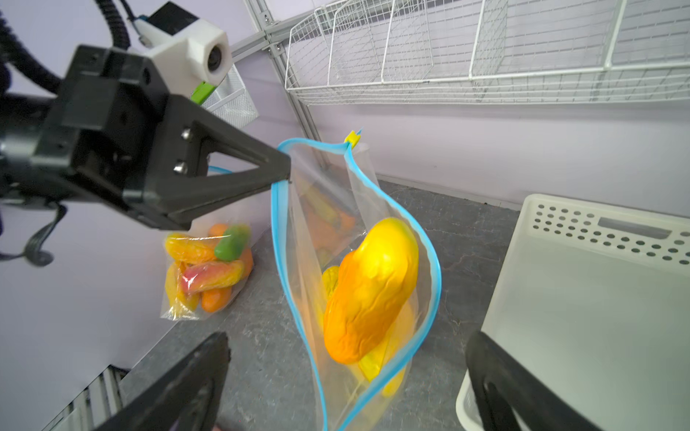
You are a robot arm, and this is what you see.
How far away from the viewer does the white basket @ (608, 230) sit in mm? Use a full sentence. The white basket @ (608, 230) lies at roughly 340 millimeters from the camera.
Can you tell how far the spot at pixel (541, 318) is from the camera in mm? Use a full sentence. The spot at pixel (541, 318) lies at roughly 355 millimeters from the camera.
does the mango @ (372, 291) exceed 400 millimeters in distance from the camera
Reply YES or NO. NO
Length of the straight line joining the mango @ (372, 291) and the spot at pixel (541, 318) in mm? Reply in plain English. Straight-line distance, the mango @ (372, 291) to the spot at pixel (541, 318): 332 millimeters.
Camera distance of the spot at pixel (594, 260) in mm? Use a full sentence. Judging by eye, the spot at pixel (594, 260) is 375 millimeters from the camera.
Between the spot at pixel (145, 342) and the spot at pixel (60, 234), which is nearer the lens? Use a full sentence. The nearer to the camera, of the spot at pixel (60, 234) and the spot at pixel (145, 342), is the spot at pixel (60, 234).
